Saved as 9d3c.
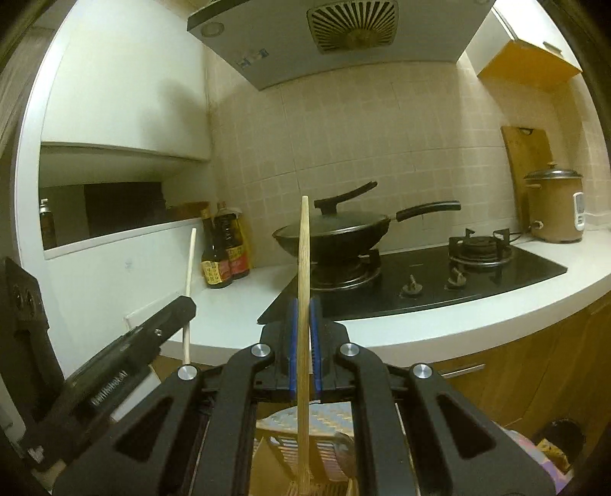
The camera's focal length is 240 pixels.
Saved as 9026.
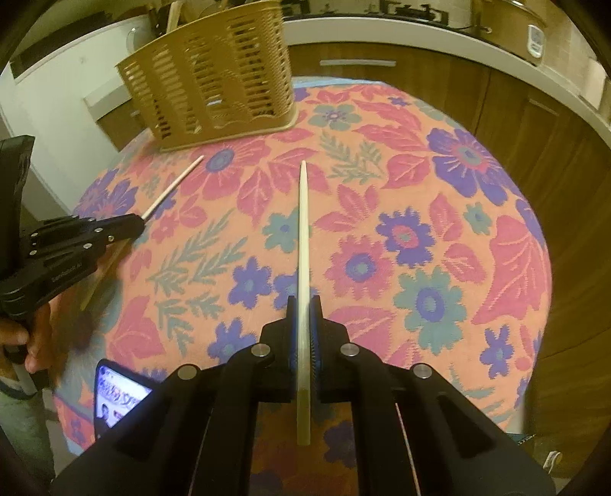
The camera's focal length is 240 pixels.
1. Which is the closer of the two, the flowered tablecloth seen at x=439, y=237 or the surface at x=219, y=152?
The flowered tablecloth seen at x=439, y=237.
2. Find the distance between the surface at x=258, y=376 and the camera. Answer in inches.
Approx. 3 inches.
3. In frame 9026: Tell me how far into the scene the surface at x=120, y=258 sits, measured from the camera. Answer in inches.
Approx. 7 inches.
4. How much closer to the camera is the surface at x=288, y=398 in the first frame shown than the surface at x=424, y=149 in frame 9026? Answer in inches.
5 inches.
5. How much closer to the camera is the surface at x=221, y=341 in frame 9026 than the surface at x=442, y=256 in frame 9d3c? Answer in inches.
19 inches.
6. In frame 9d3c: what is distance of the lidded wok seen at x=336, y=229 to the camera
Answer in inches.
Approx. 20 inches.
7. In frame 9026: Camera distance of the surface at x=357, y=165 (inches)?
Approx. 7 inches.
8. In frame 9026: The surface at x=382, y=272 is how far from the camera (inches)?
Approx. 5 inches.
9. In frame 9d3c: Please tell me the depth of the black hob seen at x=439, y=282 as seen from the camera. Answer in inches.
Approx. 18 inches.
